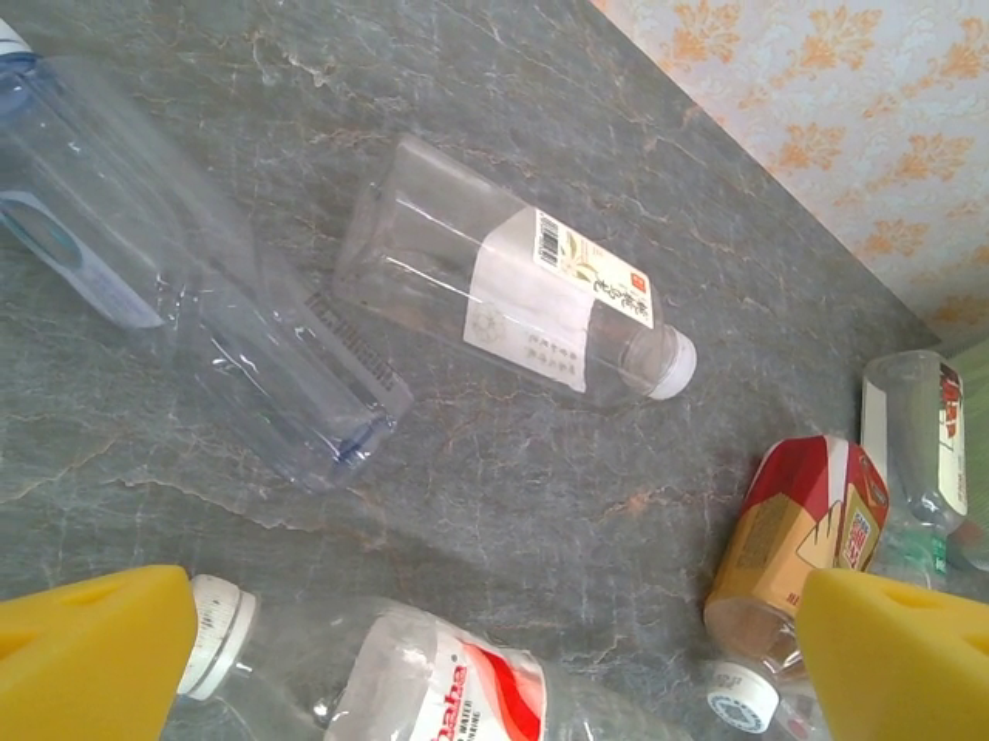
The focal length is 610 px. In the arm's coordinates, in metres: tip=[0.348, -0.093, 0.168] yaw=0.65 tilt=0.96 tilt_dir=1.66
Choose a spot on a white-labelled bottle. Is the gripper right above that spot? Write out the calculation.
White-labelled bottle: pixel (448, 255)
Where the gripper would land: (232, 584)
Gap right in the picture ≈ 0.057 m
Gap up in the picture ≈ 0.126 m
Picture right, in the arm's axes = (cos(yaw), sin(yaw)) = (cos(0.65), sin(0.65)) = (0.796, 0.605)
Picture up, in the arm's axes = (-sin(yaw), cos(yaw)) = (-0.605, 0.796)
Move = gap right * picture right + gap up * picture up = 0.057 * (0.796, 0.605) + 0.126 * (-0.605, 0.796) = (-0.031, 0.135) m
Goal = tip + move = (0.348, -0.093) + (-0.031, 0.135) = (0.317, 0.042) m
Distance to move = sqrt((-0.031)^2 + 0.135^2) = 0.139 m
Lined up (within 0.02 m)? 0.139 >= 0.02, so no
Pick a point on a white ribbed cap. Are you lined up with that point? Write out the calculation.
White ribbed cap: pixel (224, 609)
Where the gripper would land: (232, 584)
Gap right in the picture ≈ -0.012 m
Gap up in the picture ≈ -0.006 m
Picture right, in the arm's axes = (cos(yaw), sin(yaw)) = (cos(0.65), sin(0.65)) = (0.796, 0.605)
Picture up, in the arm's axes = (-sin(yaw), cos(yaw)) = (-0.605, 0.796)
Move = gap right * picture right + gap up * picture up = -0.012 * (0.796, 0.605) + (-0.006) * (-0.605, 0.796) = (-0.006, -0.012) m
Goal = tip + move = (0.348, -0.093) + (-0.006, -0.012) = (0.342, -0.105) m
Distance to move = sqrt((-0.006)^2 + (-0.012)^2) = 0.013 m
Lined up (within 0.02 m)? 0.013 < 0.02, so yes
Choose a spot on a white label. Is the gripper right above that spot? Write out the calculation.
White label: pixel (561, 250)
Where the gripper would land: (232, 584)
Gap right in the picture ≈ 0.115 m
Gap up in the picture ≈ 0.144 m
Picture right, in the arm's axes = (cos(yaw), sin(yaw)) = (cos(0.65), sin(0.65)) = (0.796, 0.605)
Picture up, in the arm's axes = (-sin(yaw), cos(yaw)) = (-0.605, 0.796)
Move = gap right * picture right + gap up * picture up = 0.115 * (0.796, 0.605) + 0.144 * (-0.605, 0.796) = (0.004, 0.184) m
Goal = tip + move = (0.348, -0.093) + (0.004, 0.184) = (0.352, 0.091) m
Distance to move = sqrt(0.004^2 + 0.184^2) = 0.184 m
Lined up (within 0.02 m)? 0.184 >= 0.02, so no
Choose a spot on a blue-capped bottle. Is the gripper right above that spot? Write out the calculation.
Blue-capped bottle: pixel (104, 199)
Where the gripper would land: (232, 584)
Gap right in the picture ≈ -0.061 m
Gap up in the picture ≈ 0.109 m
Picture right, in the arm's axes = (cos(yaw), sin(yaw)) = (cos(0.65), sin(0.65)) = (0.796, 0.605)
Picture up, in the arm's axes = (-sin(yaw), cos(yaw)) = (-0.605, 0.796)
Move = gap right * picture right + gap up * picture up = -0.061 * (0.796, 0.605) + 0.109 * (-0.605, 0.796) = (-0.115, 0.050) m
Goal = tip + move = (0.348, -0.093) + (-0.115, 0.050) = (0.233, -0.043) m
Distance to move = sqrt((-0.115)^2 + 0.050^2) = 0.125 m
Lined up (within 0.02 m)? 0.125 >= 0.02, so no
